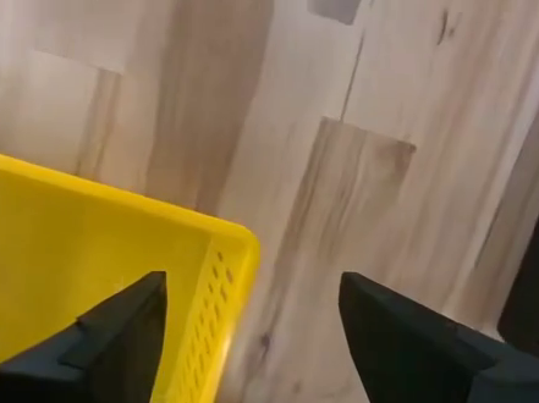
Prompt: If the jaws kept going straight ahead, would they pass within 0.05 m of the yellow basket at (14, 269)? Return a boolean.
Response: false

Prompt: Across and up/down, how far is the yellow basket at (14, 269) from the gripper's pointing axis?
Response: 0.112 m to the left; 0.030 m down

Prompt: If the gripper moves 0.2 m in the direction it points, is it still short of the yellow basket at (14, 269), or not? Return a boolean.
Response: false

